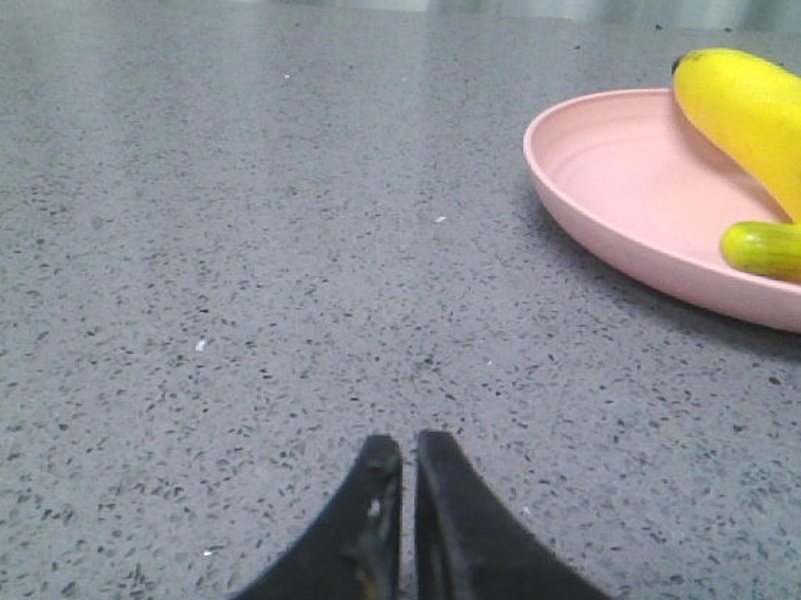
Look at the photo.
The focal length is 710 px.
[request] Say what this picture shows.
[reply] A pink dish with a yellow banana in it sits on a grey speckled surface, with dark gripper fingers in the foreground.
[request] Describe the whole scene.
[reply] A grey speckled surface fills most of the view and is largely empty. On the right, a shallow pink dish holding a yellow banana is partly cut off by the edge of the photo. The dark, blurry tips of a gripper reach in from the bottom.
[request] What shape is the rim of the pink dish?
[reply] The rim is rounded, though part of it is cut off by the edge of the photo.
[request] Should the end effector go left or right so it's aligned with the banana at (788, 144)? Answer in a sentence.
[reply] To grasp the banana at (788, 144), the jaws have to slide right.
[request] The pink plate at (623, 182) is the target. How far do I shift sideways and vertically to align? Answer in a sentence.
[reply] The end effector points straight at the pink plate at (623, 182) after shifting 10.3 centimeters to the right and 1.5 centimeters up.
